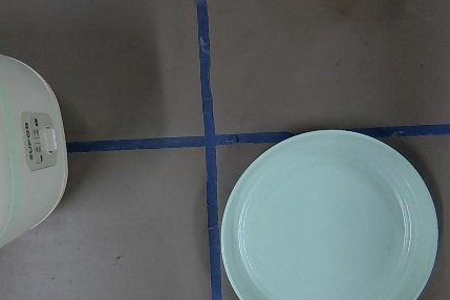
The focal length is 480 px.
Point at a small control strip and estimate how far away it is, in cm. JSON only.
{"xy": [40, 138], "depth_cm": 36.7}
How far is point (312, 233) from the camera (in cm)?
46.2
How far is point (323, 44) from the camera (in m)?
0.455
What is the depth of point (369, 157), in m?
0.448
